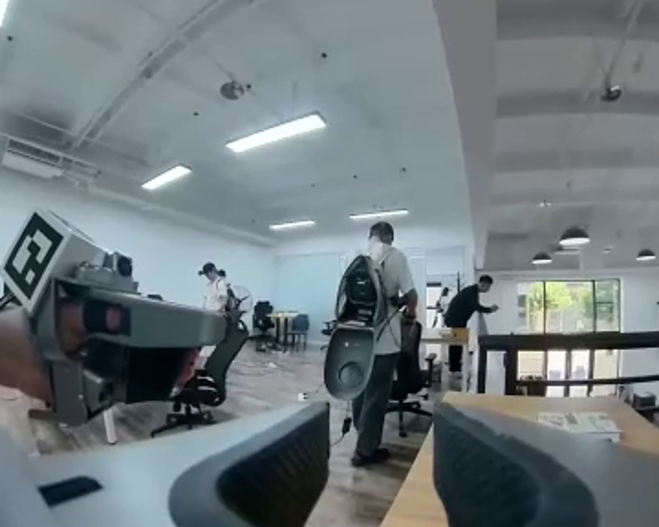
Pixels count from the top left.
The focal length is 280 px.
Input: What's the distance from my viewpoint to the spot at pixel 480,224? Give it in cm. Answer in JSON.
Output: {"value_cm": 303.6}
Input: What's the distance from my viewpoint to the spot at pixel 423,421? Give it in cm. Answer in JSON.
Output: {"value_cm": 235.4}
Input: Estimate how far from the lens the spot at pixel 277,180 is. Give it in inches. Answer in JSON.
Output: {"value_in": 217.5}
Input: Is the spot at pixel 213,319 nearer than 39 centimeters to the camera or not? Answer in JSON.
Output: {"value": true}
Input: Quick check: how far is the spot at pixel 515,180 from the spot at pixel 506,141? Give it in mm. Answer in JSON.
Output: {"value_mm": 1220}
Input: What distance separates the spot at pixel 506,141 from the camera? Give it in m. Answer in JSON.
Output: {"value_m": 3.468}
